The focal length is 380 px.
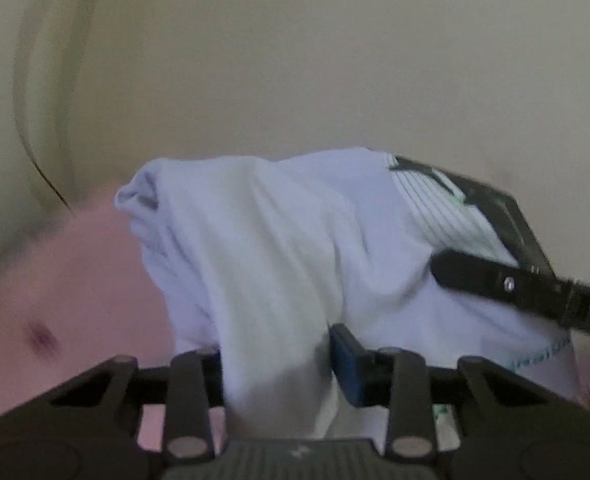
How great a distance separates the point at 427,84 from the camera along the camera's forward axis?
1.287 ft

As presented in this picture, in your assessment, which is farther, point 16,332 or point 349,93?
point 349,93

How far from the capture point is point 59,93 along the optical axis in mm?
434

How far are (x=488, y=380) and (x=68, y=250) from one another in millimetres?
381

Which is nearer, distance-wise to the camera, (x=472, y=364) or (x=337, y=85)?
(x=472, y=364)

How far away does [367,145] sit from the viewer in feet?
1.45

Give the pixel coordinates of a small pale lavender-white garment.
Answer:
(290, 247)

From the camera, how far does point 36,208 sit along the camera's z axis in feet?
1.58

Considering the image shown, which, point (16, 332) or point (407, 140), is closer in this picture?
point (16, 332)

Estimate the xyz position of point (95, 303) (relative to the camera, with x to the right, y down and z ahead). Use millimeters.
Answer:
(-181, 57, 310)

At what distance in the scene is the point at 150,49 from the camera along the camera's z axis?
409mm

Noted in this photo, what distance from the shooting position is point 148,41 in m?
0.40

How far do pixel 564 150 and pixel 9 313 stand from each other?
0.63 m

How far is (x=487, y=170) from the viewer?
0.43 metres

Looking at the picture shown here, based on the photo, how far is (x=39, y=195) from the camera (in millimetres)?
479

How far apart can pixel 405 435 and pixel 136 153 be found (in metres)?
0.51

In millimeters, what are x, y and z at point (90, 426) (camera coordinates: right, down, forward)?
(-39, 35, 60)

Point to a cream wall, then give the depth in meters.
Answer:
(341, 22), 0.371 meters

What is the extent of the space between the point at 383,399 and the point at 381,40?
0.39m

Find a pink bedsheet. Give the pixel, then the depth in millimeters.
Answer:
(35, 303), 281 millimeters
